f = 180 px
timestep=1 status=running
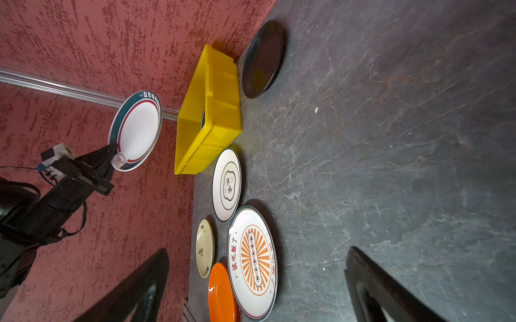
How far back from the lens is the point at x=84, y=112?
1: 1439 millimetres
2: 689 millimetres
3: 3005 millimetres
2
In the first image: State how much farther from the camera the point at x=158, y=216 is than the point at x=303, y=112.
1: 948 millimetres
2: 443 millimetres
2
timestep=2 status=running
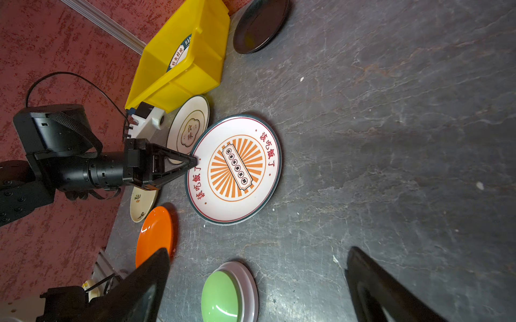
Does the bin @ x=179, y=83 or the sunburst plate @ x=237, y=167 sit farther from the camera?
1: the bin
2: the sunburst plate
1
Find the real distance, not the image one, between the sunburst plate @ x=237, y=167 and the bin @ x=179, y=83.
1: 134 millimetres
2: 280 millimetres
2
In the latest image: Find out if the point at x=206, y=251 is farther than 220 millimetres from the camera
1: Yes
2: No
1
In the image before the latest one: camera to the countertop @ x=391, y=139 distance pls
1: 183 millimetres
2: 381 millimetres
1
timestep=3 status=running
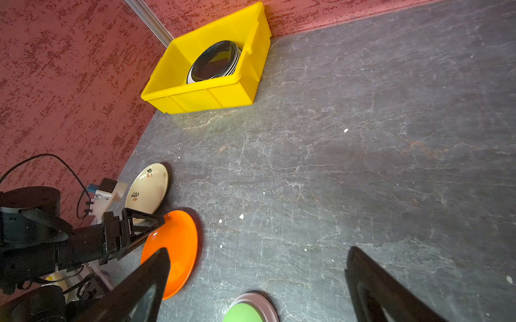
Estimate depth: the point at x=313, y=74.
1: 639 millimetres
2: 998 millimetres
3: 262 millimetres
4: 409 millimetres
4
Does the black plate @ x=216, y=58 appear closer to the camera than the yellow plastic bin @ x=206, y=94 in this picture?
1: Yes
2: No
2
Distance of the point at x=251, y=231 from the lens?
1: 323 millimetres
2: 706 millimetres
1
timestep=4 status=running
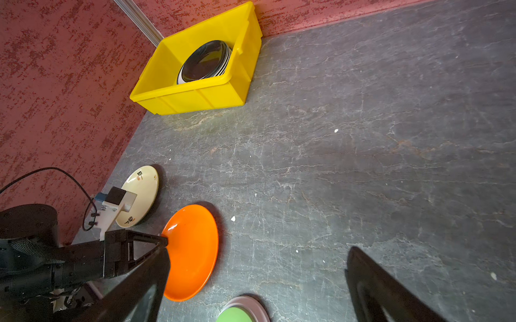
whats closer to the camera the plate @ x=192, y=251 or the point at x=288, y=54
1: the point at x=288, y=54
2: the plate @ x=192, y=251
2
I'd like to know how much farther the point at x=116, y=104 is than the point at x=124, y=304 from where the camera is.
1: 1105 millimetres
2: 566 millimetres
2
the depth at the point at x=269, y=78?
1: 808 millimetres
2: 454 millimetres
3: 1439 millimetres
2
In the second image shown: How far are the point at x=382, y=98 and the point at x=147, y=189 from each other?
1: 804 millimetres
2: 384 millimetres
2
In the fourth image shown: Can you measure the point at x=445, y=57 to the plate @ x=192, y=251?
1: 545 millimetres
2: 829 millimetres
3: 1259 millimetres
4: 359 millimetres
1
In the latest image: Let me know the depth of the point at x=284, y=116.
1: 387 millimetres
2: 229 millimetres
1
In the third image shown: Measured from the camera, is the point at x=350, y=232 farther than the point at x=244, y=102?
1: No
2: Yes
1
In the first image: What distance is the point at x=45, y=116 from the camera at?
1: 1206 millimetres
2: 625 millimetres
2
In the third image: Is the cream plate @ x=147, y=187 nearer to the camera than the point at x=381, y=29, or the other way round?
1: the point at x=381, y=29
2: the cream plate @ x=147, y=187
1
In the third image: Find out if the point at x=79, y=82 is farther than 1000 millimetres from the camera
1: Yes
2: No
2
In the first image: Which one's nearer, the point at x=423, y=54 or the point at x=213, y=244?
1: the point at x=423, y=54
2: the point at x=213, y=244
1
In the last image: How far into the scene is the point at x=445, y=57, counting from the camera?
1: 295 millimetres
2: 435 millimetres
1
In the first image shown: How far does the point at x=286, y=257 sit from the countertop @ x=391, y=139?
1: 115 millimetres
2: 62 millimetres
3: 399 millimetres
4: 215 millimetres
4
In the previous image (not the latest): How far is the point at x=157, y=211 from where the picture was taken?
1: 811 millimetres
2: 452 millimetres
2
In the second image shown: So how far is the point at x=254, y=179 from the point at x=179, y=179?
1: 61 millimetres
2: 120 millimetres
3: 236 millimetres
3
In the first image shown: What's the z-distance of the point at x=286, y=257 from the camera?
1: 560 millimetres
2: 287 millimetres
2
